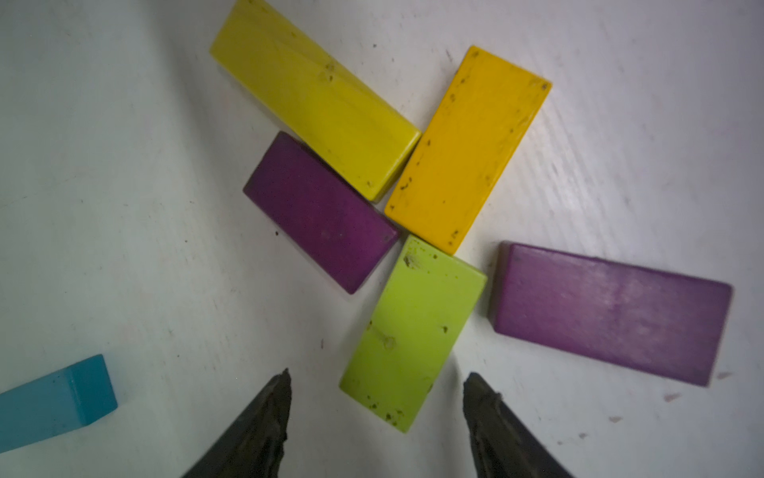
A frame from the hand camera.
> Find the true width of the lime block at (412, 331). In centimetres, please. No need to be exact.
I'd estimate 3 centimetres.
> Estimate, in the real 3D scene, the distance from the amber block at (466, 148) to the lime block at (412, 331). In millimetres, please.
Just about 62 millimetres.
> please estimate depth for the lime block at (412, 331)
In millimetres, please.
Looks like 97 millimetres.
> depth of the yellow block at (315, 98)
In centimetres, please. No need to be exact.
It's roughly 10 centimetres from the lens.
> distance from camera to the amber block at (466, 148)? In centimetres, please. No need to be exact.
Roughly 9 centimetres.
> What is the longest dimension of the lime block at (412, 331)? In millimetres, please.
Around 62 millimetres long.
